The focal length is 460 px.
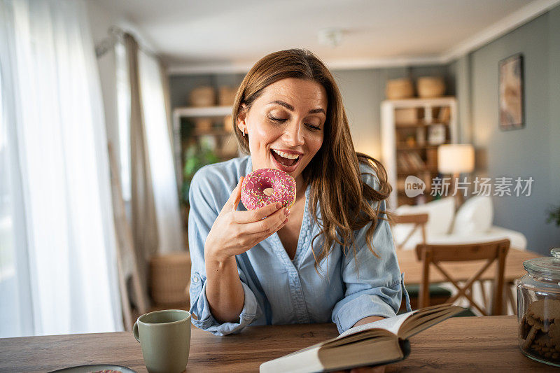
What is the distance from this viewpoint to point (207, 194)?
111cm

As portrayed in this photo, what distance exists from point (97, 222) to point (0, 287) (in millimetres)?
1165

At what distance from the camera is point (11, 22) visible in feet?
6.95

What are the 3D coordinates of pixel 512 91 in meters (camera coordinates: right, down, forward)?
(2.32, -0.95, 4.53)

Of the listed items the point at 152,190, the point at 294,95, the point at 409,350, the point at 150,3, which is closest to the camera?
the point at 409,350

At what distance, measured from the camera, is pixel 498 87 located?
16.4 feet

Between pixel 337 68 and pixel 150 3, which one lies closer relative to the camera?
pixel 150 3

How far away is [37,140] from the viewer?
7.77ft

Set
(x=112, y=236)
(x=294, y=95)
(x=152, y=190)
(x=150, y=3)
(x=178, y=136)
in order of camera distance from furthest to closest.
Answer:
(x=178, y=136)
(x=152, y=190)
(x=150, y=3)
(x=112, y=236)
(x=294, y=95)

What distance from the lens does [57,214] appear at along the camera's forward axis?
8.45 ft

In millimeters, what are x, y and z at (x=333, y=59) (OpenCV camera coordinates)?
(757, -1791, 6438)

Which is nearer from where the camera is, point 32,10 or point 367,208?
point 367,208

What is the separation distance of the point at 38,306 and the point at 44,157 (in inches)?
31.0

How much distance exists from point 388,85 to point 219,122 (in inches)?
97.1

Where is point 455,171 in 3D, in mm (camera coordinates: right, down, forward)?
(2155, -189, 5598)

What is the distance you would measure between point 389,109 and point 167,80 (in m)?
3.09

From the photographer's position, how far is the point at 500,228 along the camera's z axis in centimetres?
493

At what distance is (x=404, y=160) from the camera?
645 centimetres

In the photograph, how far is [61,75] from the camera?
280cm

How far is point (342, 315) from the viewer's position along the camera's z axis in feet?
3.23

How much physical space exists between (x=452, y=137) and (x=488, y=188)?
108 centimetres

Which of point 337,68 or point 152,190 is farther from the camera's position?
point 337,68

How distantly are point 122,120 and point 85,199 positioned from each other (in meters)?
1.79
